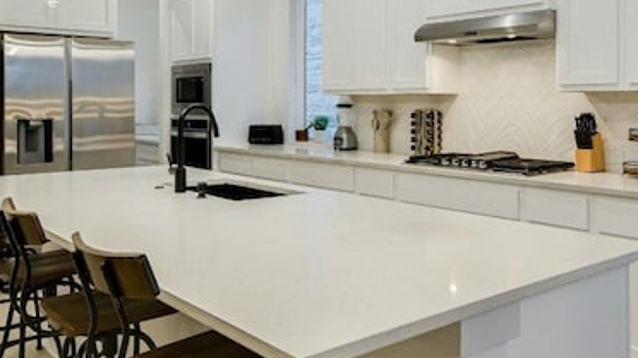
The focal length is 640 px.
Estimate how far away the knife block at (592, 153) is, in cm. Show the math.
Edges: (595, 133), (595, 173)
Real span ≈ 21.4 cm
Span in the image = 173 − 133 = 40 px
Depth = focal length × real span ÷ span in the image = 640 × 21.4 ÷ 40 = 342.4 cm
